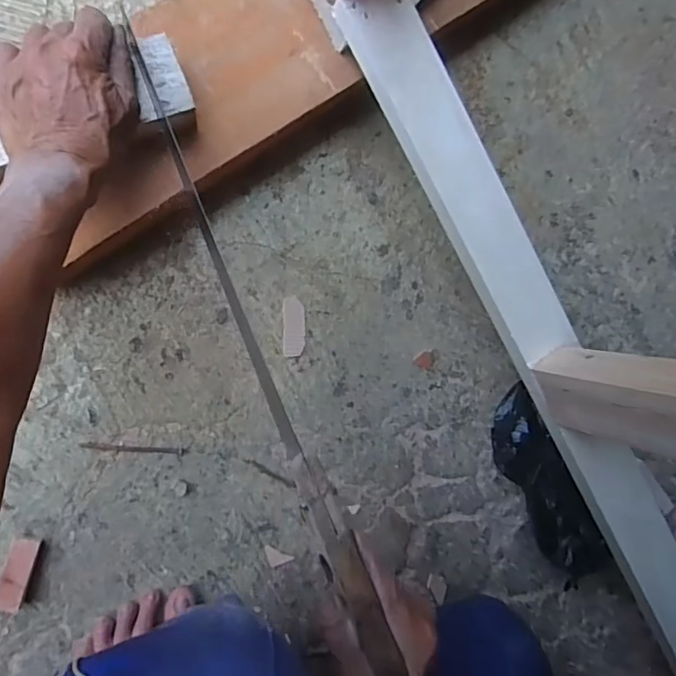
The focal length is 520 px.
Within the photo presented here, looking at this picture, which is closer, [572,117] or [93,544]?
[93,544]

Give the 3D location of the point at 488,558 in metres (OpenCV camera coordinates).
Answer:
(0.175, 0.262, 0.641)

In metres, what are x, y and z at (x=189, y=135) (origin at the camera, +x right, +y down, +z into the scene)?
(-0.135, -0.182, 0.452)

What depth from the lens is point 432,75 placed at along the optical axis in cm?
46.6

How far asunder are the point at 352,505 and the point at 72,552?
11.58 inches

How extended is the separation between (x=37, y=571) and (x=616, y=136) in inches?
31.86

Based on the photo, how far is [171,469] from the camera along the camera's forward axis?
1.725 feet

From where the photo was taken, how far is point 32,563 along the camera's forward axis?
47.5cm

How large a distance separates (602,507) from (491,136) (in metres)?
0.422

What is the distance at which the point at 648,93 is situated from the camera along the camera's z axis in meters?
0.665

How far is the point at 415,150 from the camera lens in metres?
0.481

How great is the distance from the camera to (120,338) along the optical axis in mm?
506

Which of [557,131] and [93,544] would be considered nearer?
[93,544]

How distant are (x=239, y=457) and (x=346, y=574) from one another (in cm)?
23.5

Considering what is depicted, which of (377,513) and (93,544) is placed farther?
(377,513)

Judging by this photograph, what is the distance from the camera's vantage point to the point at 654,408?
0.407 meters

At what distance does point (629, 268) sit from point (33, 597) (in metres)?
0.767

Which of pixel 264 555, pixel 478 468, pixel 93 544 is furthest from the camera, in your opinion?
pixel 478 468

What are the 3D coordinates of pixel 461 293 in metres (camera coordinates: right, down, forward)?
(0.139, -0.052, 0.610)

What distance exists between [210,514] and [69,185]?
0.359 meters

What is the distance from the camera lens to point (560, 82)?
63.8cm

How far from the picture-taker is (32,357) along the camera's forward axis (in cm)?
28.8

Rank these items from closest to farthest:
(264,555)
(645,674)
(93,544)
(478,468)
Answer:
(93,544), (264,555), (478,468), (645,674)
